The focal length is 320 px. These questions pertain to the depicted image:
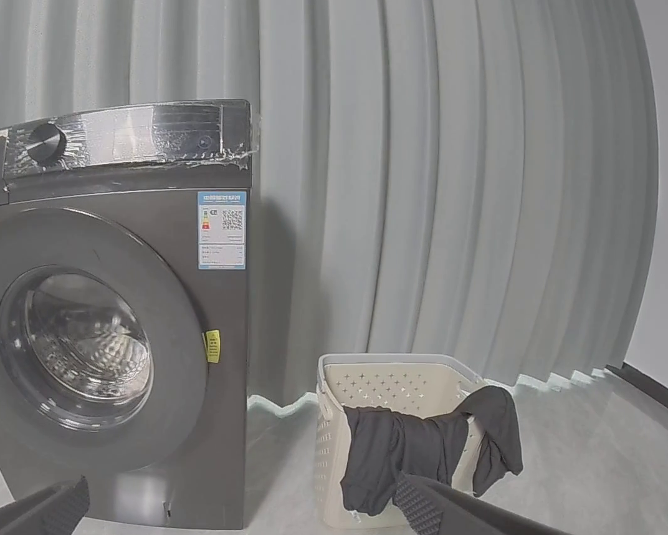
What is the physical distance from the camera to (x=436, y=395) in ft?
2.787

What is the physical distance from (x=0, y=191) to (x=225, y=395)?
0.497 metres

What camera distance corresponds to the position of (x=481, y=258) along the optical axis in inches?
49.92

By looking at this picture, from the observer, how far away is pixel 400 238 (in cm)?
113.6

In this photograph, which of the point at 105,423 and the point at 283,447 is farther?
the point at 283,447

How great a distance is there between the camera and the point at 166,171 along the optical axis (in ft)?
1.293

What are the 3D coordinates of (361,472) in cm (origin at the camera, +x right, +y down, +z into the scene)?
(6.7, 35.3, 51.4)

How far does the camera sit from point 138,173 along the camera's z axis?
1.256ft

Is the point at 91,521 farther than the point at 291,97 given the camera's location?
No

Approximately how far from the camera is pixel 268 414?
3.417ft

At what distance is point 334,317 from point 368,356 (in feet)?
1.106

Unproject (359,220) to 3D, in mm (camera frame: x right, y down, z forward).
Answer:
(84, -149, 1061)

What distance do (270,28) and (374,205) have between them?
2.120 feet

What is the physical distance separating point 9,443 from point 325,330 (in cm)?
99.7

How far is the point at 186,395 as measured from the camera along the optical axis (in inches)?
16.52

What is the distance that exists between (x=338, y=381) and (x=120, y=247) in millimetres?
608

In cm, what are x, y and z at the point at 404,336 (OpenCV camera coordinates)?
(25.4, 23.7, 116.1)

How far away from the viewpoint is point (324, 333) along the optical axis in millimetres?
1149

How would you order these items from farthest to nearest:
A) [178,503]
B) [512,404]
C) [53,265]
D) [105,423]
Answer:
[512,404] > [178,503] > [105,423] > [53,265]

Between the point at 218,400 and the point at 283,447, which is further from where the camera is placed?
the point at 283,447

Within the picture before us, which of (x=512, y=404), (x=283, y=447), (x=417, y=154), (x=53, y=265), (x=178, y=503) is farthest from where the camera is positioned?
(x=417, y=154)

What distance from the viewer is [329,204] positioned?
1.091m

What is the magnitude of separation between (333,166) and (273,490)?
38.57 inches
